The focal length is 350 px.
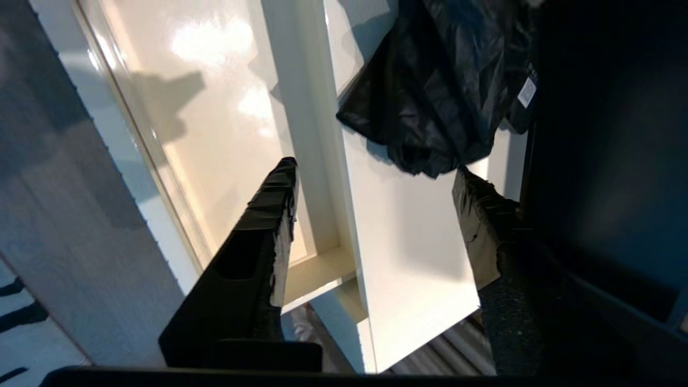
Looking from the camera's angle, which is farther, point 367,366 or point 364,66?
point 367,366

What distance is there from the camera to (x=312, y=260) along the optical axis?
0.526 m

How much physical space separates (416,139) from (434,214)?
0.177m

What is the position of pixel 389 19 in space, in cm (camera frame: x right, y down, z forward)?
(3.9, -15.7, 30.7)

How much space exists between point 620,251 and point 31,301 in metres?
0.995

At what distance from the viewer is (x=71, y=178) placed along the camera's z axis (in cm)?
58.2

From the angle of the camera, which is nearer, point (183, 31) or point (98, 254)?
point (183, 31)

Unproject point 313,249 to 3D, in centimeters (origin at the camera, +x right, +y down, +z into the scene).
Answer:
(-5.0, 8.2, 52.4)

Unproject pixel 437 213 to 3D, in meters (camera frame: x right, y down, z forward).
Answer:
(0.116, 0.023, 0.443)

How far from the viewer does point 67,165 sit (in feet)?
1.880

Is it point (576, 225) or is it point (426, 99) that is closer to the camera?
point (426, 99)

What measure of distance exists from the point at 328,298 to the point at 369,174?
0.252 meters

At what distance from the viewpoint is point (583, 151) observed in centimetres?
52.7

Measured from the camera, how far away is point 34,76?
0.515 m

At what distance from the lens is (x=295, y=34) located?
1.242 ft

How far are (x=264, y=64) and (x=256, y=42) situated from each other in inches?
0.93

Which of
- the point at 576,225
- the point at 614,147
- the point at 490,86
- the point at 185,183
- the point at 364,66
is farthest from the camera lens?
the point at 576,225

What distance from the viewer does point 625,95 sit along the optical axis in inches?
17.95

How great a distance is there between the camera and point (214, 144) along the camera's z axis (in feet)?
1.284

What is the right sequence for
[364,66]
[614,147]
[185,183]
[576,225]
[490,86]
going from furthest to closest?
[576,225] → [614,147] → [185,183] → [364,66] → [490,86]

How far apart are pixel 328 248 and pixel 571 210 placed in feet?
1.345

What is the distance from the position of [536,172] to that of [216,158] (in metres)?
0.506

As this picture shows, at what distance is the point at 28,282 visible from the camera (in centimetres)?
60.4
